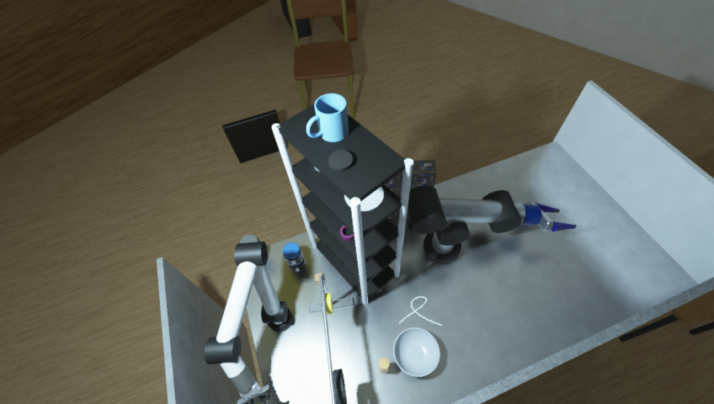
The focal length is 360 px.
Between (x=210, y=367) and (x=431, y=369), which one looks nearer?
(x=431, y=369)

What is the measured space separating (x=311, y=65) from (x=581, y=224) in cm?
206.4

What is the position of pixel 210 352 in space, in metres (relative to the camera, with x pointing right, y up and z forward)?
(-0.372, -0.383, 0.906)

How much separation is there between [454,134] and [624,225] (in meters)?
1.567

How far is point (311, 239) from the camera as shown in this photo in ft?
4.416

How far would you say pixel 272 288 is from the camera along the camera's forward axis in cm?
108.9

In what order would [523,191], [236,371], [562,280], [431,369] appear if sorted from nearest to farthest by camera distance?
1. [236,371]
2. [431,369]
3. [562,280]
4. [523,191]

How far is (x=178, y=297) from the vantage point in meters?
1.263

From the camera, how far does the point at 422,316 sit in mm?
1237

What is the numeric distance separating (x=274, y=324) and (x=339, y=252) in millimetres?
337

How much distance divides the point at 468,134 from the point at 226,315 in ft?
7.807

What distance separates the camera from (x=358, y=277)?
3.774 ft

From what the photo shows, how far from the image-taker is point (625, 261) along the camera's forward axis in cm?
131.7

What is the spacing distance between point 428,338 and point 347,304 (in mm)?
301

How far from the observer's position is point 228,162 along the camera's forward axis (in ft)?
9.075

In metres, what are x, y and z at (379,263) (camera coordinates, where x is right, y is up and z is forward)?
(0.074, -0.204, 1.173)

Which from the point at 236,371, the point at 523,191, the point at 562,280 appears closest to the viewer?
the point at 236,371

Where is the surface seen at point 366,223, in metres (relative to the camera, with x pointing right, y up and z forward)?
(0.024, -0.054, 0.893)

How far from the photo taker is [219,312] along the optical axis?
1.660 meters

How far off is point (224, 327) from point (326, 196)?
1.418 ft

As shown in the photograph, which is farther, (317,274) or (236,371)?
(317,274)

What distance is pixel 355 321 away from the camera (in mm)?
1244
